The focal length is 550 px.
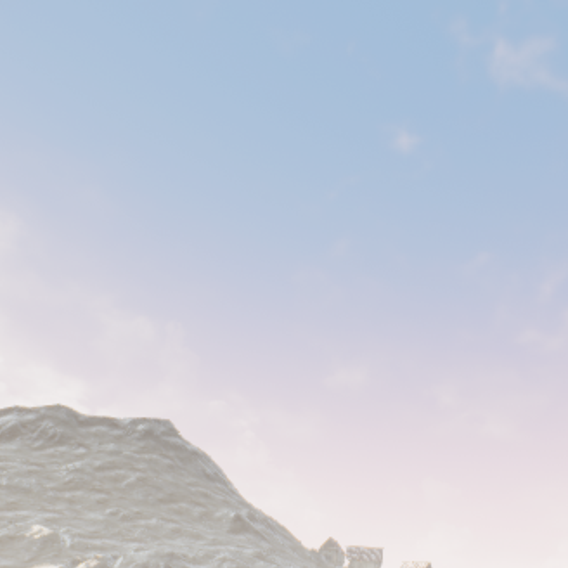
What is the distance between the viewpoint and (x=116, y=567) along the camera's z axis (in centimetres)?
6199

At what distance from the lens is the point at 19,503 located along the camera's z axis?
7898 centimetres

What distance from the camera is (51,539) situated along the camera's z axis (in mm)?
65770

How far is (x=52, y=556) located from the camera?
62.4 meters

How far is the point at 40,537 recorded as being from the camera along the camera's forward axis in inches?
2580

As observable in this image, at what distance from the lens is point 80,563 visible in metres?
61.6

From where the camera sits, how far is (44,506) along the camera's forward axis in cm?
7989
